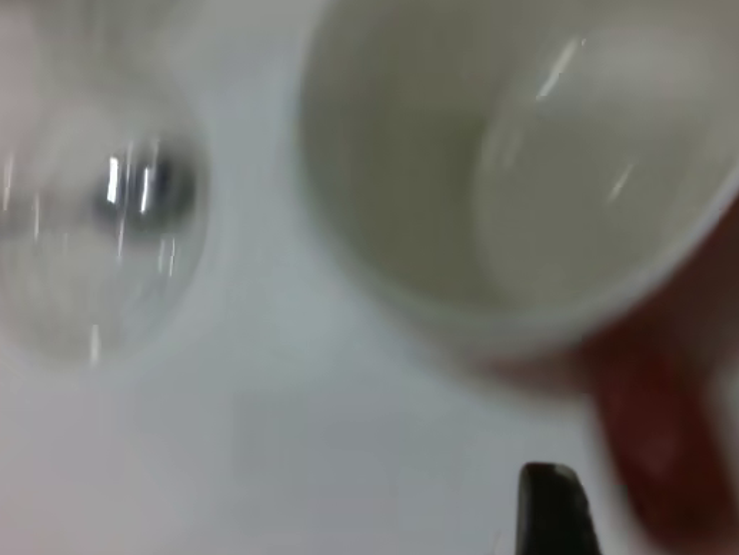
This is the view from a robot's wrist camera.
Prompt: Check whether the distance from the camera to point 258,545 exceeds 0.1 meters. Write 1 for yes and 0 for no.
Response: 1

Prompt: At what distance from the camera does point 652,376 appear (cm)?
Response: 19.1 centimeters.

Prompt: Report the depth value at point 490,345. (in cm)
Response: 21.0 centimeters.

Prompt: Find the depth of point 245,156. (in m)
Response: 0.254 meters.

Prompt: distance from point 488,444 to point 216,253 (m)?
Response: 0.098 meters.

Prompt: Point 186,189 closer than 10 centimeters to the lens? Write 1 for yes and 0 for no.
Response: 0

